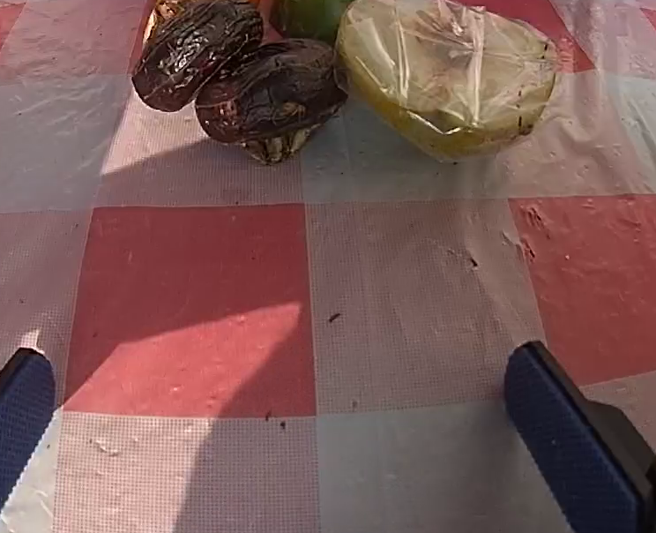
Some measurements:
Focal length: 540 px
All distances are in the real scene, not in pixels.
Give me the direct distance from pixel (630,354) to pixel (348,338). 74 millimetres
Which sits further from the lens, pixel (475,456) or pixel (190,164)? Pixel (190,164)
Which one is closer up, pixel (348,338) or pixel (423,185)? Pixel (348,338)
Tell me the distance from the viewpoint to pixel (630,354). 124 millimetres
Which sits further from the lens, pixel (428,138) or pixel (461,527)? Pixel (428,138)
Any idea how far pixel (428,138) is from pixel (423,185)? 24 millimetres
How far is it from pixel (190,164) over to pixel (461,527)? 115 millimetres
